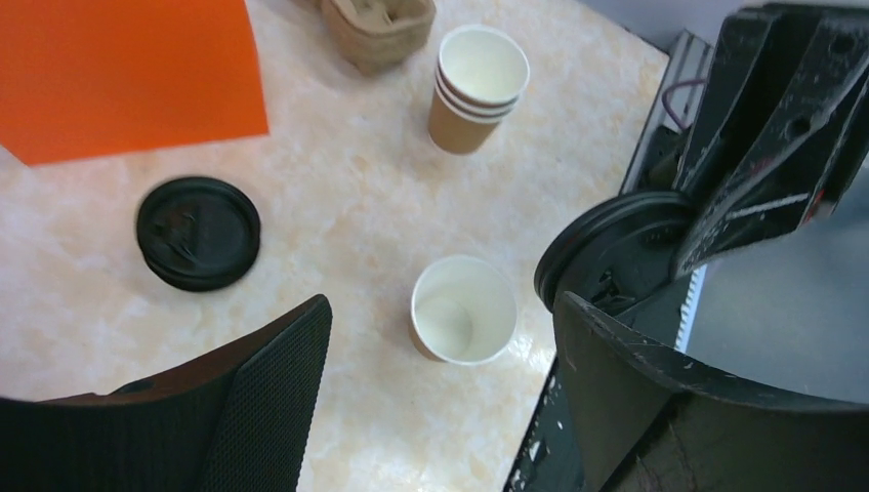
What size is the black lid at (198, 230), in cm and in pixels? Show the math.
Physical size ≈ 9.8 cm
Endpoints: (198, 176), (198, 291)
Size in the image = 291 − 176 = 115 px
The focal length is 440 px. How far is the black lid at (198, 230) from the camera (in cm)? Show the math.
Distance = focal length × physical size / size in the image = 440 × 9.8 / 115 = 37.5 cm
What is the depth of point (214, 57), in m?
0.348
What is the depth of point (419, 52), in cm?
55.0
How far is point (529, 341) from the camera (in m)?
0.449
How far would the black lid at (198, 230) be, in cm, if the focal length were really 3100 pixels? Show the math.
Distance = focal length × physical size / size in the image = 3100 × 9.8 / 115 = 264.2 cm
